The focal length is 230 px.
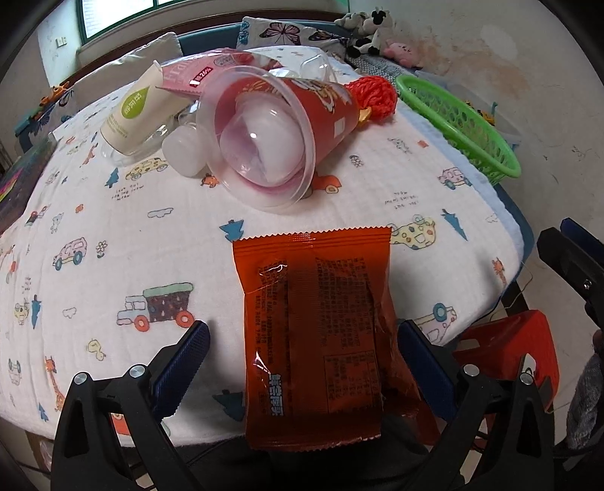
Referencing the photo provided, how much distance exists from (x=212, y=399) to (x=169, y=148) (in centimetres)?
16.9

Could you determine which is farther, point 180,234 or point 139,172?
point 139,172

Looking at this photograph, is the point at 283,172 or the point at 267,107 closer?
the point at 267,107

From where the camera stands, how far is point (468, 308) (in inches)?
5.12

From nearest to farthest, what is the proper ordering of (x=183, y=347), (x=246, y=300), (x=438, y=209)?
(x=183, y=347)
(x=246, y=300)
(x=438, y=209)

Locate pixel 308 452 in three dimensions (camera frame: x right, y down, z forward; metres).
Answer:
(0.004, 0.090, 0.080)

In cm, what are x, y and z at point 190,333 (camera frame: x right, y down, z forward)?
(-5.0, 3.5, 9.3)

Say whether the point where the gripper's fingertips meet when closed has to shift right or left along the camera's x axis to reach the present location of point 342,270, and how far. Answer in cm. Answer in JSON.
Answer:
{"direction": "right", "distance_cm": 2.1}

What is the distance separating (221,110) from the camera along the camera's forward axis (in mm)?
122

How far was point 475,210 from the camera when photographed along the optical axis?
17.1 centimetres

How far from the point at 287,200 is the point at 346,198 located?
43mm

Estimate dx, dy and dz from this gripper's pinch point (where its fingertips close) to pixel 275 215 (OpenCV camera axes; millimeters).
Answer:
(-17, -62, 20)

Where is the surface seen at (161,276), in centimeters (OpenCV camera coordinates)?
(-8.7, 1.2, 12.5)

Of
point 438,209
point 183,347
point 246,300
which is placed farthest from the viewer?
point 438,209

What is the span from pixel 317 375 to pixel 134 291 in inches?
4.72

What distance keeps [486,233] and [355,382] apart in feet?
0.583

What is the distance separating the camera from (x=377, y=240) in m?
0.122

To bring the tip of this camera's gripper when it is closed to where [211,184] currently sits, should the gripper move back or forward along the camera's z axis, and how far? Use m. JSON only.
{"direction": "forward", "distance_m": 0.031}

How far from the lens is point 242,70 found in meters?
0.090

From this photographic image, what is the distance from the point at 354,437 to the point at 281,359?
0.051 m

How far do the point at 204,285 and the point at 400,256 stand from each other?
123 mm

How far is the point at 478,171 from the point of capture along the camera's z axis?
0.638ft

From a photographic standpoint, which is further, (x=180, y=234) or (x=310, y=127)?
(x=180, y=234)

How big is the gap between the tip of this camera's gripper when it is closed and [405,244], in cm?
8.5

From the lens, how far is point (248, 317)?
102mm

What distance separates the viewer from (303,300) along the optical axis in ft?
0.341

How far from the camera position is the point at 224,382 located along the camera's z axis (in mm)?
102
